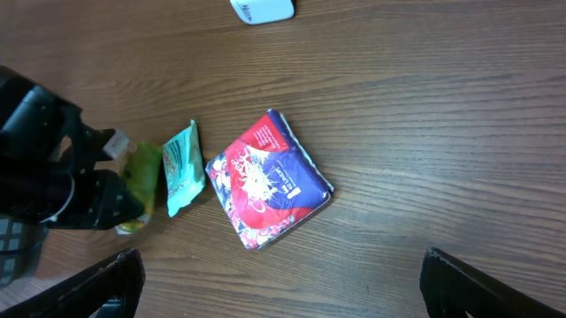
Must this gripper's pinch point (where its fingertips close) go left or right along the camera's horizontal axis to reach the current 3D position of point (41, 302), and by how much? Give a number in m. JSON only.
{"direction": "left", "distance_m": 0.050}

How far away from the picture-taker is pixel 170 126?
1.611 feet

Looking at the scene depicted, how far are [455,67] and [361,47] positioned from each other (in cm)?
11.7

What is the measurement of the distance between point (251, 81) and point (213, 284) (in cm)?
30.7

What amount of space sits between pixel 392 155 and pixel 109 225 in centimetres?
34.7

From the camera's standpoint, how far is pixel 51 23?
695mm

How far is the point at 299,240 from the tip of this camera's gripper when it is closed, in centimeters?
29.0

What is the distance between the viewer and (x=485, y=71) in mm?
322

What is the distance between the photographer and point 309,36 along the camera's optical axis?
0.42 meters

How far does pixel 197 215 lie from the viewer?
1.447 feet

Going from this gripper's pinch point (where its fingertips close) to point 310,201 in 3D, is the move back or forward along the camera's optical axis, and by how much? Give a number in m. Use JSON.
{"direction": "forward", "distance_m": 0.233}

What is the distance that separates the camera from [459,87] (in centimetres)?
33.0

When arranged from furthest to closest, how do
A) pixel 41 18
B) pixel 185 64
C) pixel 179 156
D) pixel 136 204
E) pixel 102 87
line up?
pixel 41 18, pixel 102 87, pixel 185 64, pixel 179 156, pixel 136 204

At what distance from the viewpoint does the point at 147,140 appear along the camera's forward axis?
50.8 cm

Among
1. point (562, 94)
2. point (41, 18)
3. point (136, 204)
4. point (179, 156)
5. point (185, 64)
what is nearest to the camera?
point (562, 94)

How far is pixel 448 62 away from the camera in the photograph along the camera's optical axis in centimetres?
33.8

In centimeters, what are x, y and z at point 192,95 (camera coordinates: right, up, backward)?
(-14.8, 10.4, -48.3)

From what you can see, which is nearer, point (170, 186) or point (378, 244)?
point (378, 244)

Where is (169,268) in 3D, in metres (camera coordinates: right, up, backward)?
(-0.174, -0.173, -0.446)

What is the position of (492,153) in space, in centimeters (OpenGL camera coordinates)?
(23.0, 0.5, -30.8)

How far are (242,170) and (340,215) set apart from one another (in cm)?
13.5

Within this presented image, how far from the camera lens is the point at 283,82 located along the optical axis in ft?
1.38

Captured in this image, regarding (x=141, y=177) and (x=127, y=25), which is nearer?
(x=141, y=177)

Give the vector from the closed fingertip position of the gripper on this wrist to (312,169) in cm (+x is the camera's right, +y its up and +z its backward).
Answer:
(3.8, 2.1, -24.2)

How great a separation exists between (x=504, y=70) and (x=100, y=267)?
1.320 ft

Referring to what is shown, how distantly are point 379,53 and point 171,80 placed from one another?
35.1 centimetres
